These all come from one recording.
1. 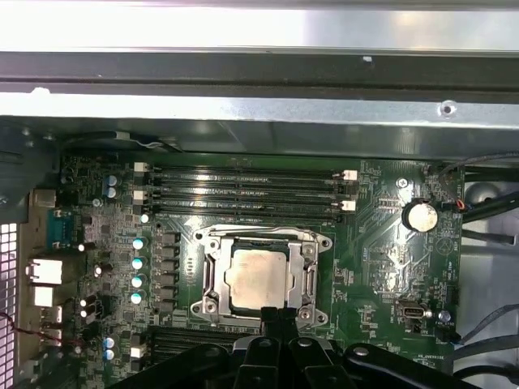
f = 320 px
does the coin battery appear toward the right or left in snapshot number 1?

right

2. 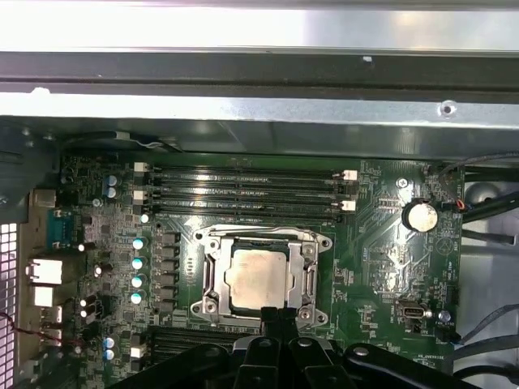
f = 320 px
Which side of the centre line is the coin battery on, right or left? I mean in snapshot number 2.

right

